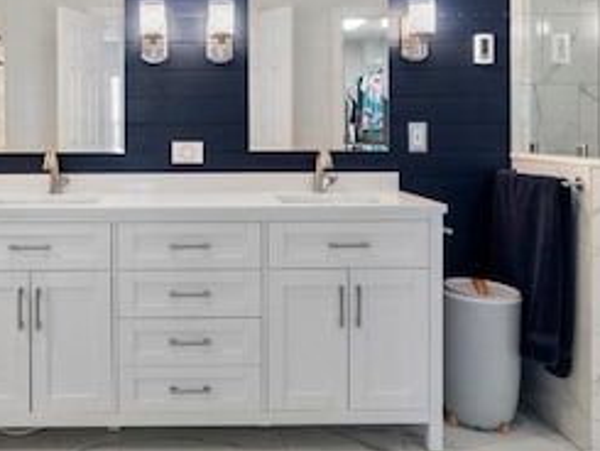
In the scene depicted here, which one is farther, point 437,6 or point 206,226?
point 437,6

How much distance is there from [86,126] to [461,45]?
1626mm

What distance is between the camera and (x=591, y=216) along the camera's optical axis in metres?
2.80

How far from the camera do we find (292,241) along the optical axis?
2603mm

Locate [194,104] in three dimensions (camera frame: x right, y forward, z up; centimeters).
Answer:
(-45, 298, 51)

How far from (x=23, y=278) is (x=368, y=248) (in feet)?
3.98

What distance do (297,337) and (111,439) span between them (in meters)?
0.79

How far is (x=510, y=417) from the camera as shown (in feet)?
9.84

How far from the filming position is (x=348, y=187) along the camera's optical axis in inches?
123

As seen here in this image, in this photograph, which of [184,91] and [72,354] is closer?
[72,354]

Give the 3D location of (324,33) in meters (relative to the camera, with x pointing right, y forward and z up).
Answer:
(0.10, 3.02, 0.82)

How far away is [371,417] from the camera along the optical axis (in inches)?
107

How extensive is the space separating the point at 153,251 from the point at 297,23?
1.17 m

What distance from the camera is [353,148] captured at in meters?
3.11

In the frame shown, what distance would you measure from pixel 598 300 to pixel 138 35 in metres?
1.99

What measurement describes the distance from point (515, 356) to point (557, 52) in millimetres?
1190

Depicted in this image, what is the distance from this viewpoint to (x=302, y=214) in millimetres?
2582

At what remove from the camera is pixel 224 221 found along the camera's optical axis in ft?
8.38

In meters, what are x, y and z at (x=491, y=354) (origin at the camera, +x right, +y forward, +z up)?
(0.68, 2.94, -0.45)

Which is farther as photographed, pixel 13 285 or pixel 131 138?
pixel 131 138

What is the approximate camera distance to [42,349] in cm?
249
